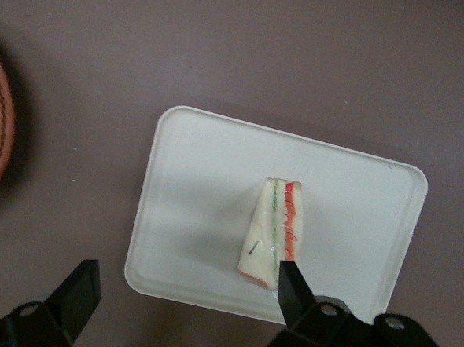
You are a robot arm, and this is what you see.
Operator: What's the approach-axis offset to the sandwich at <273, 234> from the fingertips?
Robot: 19.6 centimeters
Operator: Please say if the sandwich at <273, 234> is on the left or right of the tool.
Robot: Right
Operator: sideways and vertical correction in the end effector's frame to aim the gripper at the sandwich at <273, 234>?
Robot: 8.4 centimeters to the right, 6.3 centimeters down
